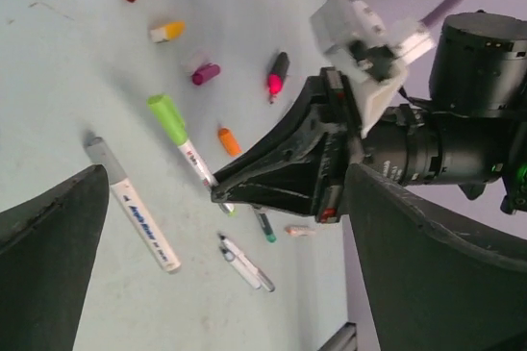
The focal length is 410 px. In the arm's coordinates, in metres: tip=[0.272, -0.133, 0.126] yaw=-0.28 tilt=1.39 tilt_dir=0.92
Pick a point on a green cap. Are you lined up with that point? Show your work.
Green cap: at (161, 105)
Going straight down, the gripper lands at: (8, 191)
Error right in the image ≈ 0.071 m
Error up in the image ≈ 0.060 m
Image right, in the arm's axes = (cos(yaw), sin(yaw)) = (cos(-0.28), sin(-0.28)) = (0.961, -0.276)
Image up, in the arm's axes = (-sin(yaw), cos(yaw)) = (0.276, 0.961)
Move = error right × image right + error up × image up = 0.071 × (0.961, -0.276) + 0.060 × (0.276, 0.961) = (0.085, 0.038) m
Goal = tip + move = (0.272, -0.133) + (0.085, 0.038) = (0.357, -0.095) m
Distance to move = √(0.085² + 0.038²) = 0.093 m
Lined up (within 0.02 m)? 0.093 ≥ 0.02, so no
